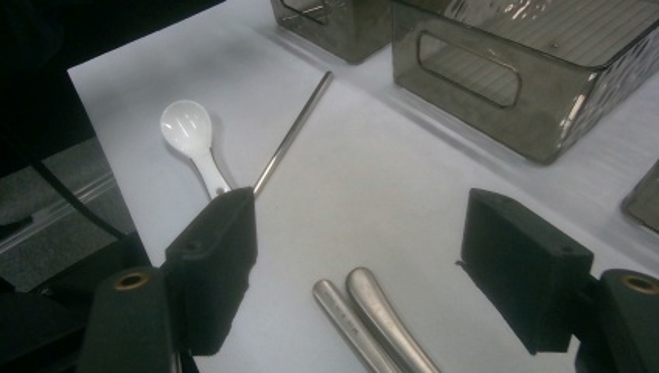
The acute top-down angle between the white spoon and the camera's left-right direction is 60°.
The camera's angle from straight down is 38°.
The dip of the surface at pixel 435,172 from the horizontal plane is 0°.
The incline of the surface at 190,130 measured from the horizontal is 14°.
